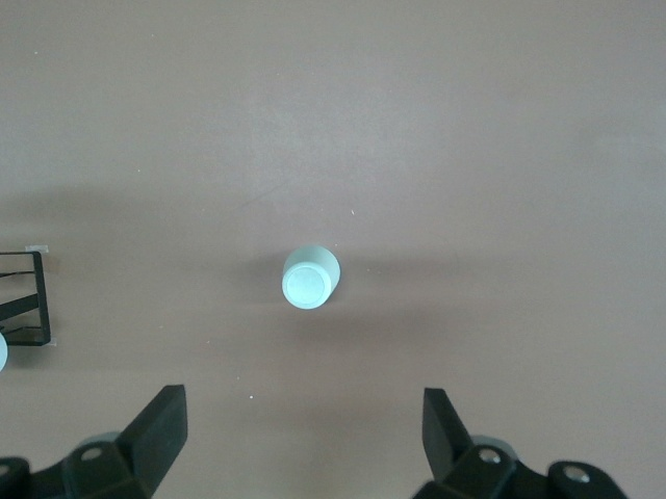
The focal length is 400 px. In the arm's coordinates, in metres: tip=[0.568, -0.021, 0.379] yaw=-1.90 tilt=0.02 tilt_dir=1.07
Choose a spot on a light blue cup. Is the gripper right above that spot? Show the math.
Light blue cup: pixel (310, 274)
Spot straight below the gripper: (329, 271)
Error right in the image ≈ -0.021 m
Error up in the image ≈ -0.001 m
Image right, in the arm's axes = (cos(yaw), sin(yaw)) = (cos(-1.90), sin(-1.90)) = (-0.323, -0.946)
Image up, in the arm's axes = (-sin(yaw), cos(yaw)) = (0.946, -0.323)
Move = error right * image right + error up * image up = -0.021 * (-0.323, -0.946) + (-0.001) * (0.946, -0.323) = (0.006, 0.020) m
Target = tip + move = (0.568, -0.021) + (0.006, 0.020) = (0.574, -0.001) m
Length of the move = sqrt(0.006^2 + 0.020^2) = 0.021 m
Lined up (within 0.02 m)? 0.021 >= 0.02, so no
